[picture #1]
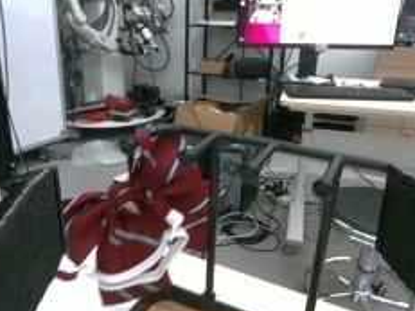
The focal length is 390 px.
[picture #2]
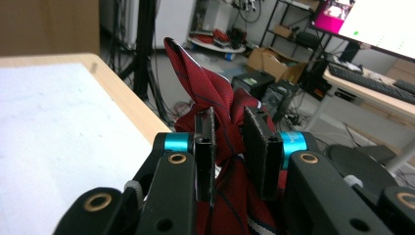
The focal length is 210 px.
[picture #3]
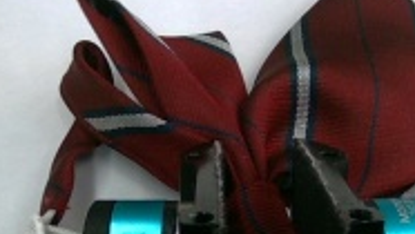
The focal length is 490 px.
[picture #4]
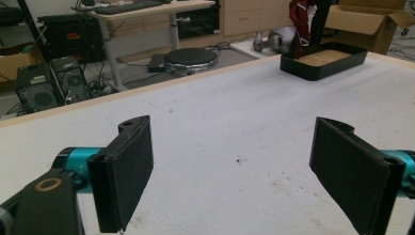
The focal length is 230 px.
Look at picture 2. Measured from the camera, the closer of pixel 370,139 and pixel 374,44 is pixel 374,44.
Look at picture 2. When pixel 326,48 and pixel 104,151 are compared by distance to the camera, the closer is pixel 104,151.
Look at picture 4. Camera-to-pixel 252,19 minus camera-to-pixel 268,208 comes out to 112.9 inches.
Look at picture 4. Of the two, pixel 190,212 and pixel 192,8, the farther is pixel 192,8.
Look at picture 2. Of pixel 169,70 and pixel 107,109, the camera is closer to pixel 107,109.
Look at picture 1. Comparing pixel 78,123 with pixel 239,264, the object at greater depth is pixel 78,123.
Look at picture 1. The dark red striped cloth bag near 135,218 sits 12.1 inches from the camera.
